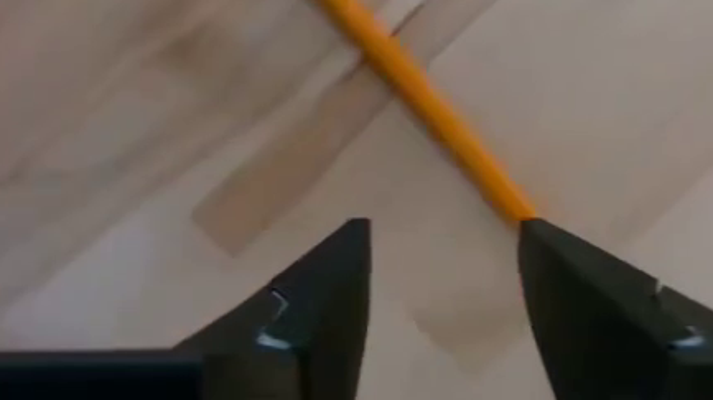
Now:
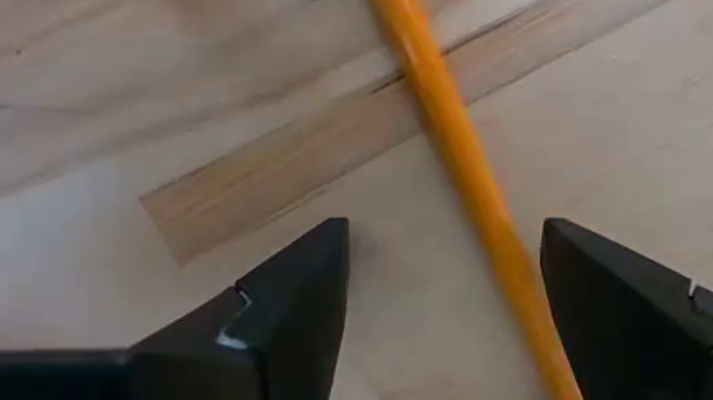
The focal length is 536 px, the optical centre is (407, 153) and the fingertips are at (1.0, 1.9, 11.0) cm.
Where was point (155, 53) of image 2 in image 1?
[169, 104]
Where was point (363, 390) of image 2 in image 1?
[394, 311]
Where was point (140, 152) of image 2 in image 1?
[179, 180]
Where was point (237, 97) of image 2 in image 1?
[242, 118]
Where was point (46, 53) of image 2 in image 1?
[88, 127]
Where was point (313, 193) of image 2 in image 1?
[322, 176]
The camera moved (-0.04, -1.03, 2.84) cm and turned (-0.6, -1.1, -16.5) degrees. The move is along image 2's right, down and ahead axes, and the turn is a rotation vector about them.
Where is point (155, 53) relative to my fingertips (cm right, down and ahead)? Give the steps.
In image 1: (169, 104)
Lens distortion: small
With the camera's turn undone = (169, 104) rotated by (0.6, 1.1, 16.5) degrees = (205, 35)
Parallax in x = 205 − 155 = 50 px
Pixels from centre = 205 − 407 = -202 px
Depth = (focal length × move right − pixels from centre × move ahead) / parallax = (536 × (-0.04) − (-202) × 2.84) / 50 = (-21.44 − (-573.68)) / 50 = 552.24 / 50 = 11.0 cm
Right of the camera = (x − centre x) × depth / focal length = (155 − 407) × 11.0 / 536 = -5.2 cm
Down from the camera = (y − centre y) × depth / focal length = (53 − 153) × 11.0 / 536 = -2.1 cm
Offset = (right, down, depth) − fingertips = (-5.2, -2.1, 11.0) − (1.0, 1.9, 11.0) = (-6.2, -4.0, 0.0) cm
If I closed now, would that point be between the fingertips? no
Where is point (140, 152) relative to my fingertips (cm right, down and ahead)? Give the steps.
In image 1: (179, 180)
Lens distortion: small
With the camera's turn undone = (179, 180) rotated by (0.6, 1.1, 16.5) degrees = (193, 110)
Parallax in x = 193 − 140 = 53 px
Pixels from centre = 193 − 407 = -214 px
Depth = (focal length × move right − pixels from centre × move ahead) / parallax = (536 × (-0.04) − (-214) × 2.84) / 53 = (-21.44 − (-607.76)) / 53 = 586.32 / 53 = 11.1 cm
Right of the camera = (x − centre x) × depth / focal length = (140 − 407) × 11.1 / 536 = -5.5 cm
Down from the camera = (y − centre y) × depth / focal length = (152 − 153) × 11.1 / 536 = 0.0 cm
Offset = (right, down, depth) − fingertips = (-5.5, 0.0, 11.1) − (1.0, 1.9, 11.0) = (-6.5, -1.9, 0.1) cm
If I closed now, would that point be between the fingertips? no
